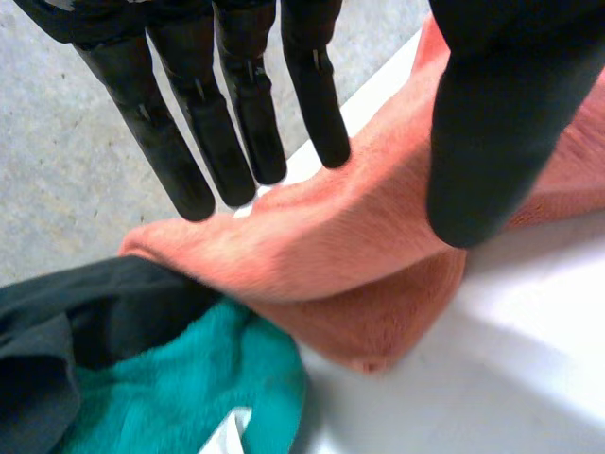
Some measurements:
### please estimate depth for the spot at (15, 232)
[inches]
Somewhere near 20.7 inches.

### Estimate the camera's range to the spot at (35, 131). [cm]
The camera is 52.3 centimetres from the spot at (35, 131).

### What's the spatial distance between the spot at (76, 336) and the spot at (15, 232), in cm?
Around 37.5 centimetres, point to point.

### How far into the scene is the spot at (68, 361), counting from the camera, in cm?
18.5 centimetres from the camera.

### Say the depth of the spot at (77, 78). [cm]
It's about 53.7 centimetres away.

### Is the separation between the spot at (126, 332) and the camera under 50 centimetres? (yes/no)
yes

